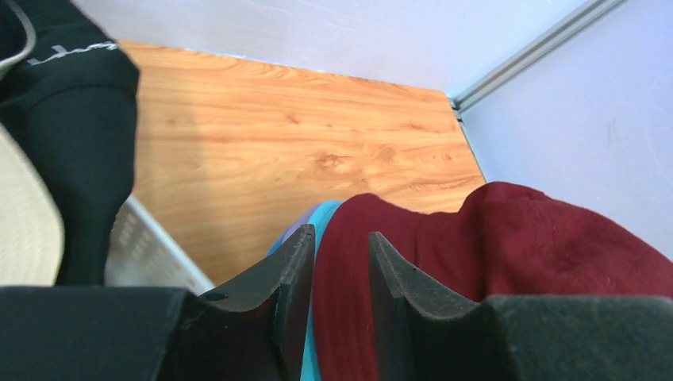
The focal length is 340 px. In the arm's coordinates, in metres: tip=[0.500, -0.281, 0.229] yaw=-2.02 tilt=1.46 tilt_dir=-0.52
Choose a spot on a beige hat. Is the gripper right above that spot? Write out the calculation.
Beige hat: pixel (31, 224)
Going straight down, the gripper lands at: (212, 322)
Offset right in the picture: about -0.119 m
Offset up in the picture: about 0.005 m
Picture right, in the arm's axes = (cos(yaw), sin(yaw)) = (cos(-2.02), sin(-2.02)) = (-0.434, -0.901)
Picture up, in the arm's axes = (-sin(yaw), cos(yaw)) = (0.901, -0.434)
Move = offset right * picture right + offset up * picture up = -0.119 * (-0.434, -0.901) + 0.005 * (0.901, -0.434) = (0.056, 0.105) m
Goal = tip + move = (0.500, -0.281) + (0.056, 0.105) = (0.556, -0.176) m
Distance to move = sqrt(0.056^2 + 0.105^2) = 0.119 m
Lined up (within 0.02 m)? 0.119 >= 0.02, so no
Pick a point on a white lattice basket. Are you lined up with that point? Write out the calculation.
White lattice basket: pixel (148, 261)
Going straight down, the gripper lands at: (212, 322)
Offset right in the picture: about -0.065 m
Offset up in the picture: about 0.030 m
Picture right, in the arm's axes = (cos(yaw), sin(yaw)) = (cos(-2.02), sin(-2.02)) = (-0.434, -0.901)
Picture up, in the arm's axes = (-sin(yaw), cos(yaw)) = (0.901, -0.434)
Move = offset right * picture right + offset up * picture up = -0.065 * (-0.434, -0.901) + 0.030 * (0.901, -0.434) = (0.055, 0.046) m
Goal = tip + move = (0.500, -0.281) + (0.055, 0.046) = (0.555, -0.235) m
Distance to move = sqrt(0.055^2 + 0.046^2) = 0.072 m
Lined up (within 0.02 m)? 0.072 >= 0.02, so no
